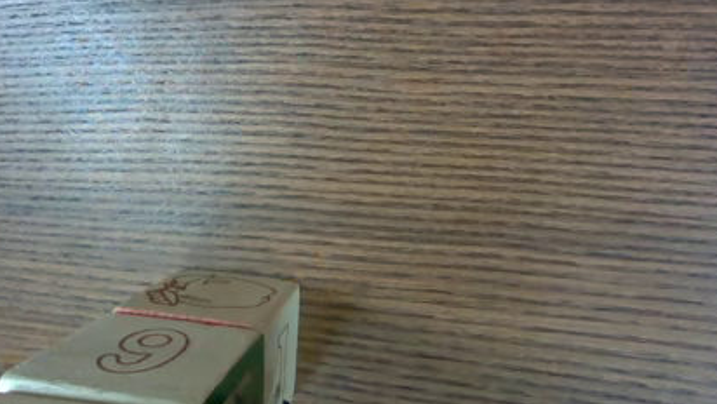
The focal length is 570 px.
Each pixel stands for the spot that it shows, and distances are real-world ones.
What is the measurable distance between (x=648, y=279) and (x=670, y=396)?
0.03 m

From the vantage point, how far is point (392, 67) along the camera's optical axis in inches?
4.62

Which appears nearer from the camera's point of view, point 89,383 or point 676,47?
point 89,383

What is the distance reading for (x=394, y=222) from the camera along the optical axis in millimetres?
121

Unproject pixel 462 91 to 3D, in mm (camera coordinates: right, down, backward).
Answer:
(20, -22, -116)

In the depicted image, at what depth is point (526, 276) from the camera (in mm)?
119

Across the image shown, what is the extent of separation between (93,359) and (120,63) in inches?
2.87

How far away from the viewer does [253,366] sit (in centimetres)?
9.1

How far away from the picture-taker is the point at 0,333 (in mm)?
139

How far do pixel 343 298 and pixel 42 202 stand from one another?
78 millimetres

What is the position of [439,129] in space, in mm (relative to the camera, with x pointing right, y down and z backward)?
(16, -14, -118)

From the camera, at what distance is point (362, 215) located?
0.12 metres

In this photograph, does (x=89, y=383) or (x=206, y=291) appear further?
(x=206, y=291)

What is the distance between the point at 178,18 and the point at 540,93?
0.252 feet

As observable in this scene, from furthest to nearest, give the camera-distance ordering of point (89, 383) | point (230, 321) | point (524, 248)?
point (524, 248)
point (230, 321)
point (89, 383)

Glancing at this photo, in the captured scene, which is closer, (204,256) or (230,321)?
(230,321)

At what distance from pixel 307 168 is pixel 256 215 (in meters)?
0.02

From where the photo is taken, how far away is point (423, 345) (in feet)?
0.41

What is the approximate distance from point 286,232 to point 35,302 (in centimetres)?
7.1

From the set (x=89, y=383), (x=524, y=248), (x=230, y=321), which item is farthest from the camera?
(x=524, y=248)

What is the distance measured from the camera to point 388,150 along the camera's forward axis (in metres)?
0.12

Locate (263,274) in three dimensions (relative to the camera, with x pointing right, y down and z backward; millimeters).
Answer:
(-22, 16, -127)

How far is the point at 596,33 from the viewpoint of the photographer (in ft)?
0.37
